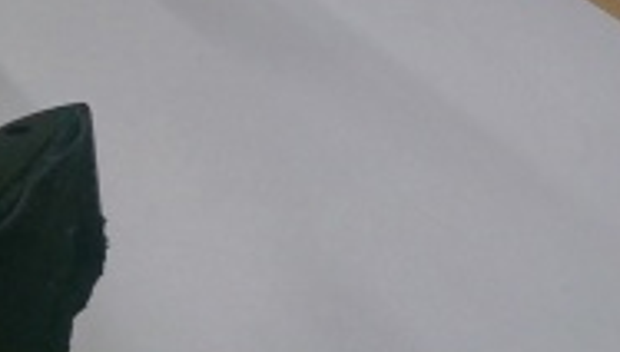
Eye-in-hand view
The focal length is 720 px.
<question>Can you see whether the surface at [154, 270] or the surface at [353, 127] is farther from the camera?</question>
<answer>surface at [353, 127]</answer>
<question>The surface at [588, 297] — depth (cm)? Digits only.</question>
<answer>24.3</answer>
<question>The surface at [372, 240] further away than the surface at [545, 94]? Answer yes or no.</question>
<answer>no</answer>
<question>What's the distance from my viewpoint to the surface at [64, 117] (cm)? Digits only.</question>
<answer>9.2</answer>
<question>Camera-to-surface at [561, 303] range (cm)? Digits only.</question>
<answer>23.8</answer>
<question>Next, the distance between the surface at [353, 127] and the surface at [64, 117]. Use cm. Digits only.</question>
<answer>18.8</answer>
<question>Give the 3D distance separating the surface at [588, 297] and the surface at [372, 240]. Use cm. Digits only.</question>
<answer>7.6</answer>
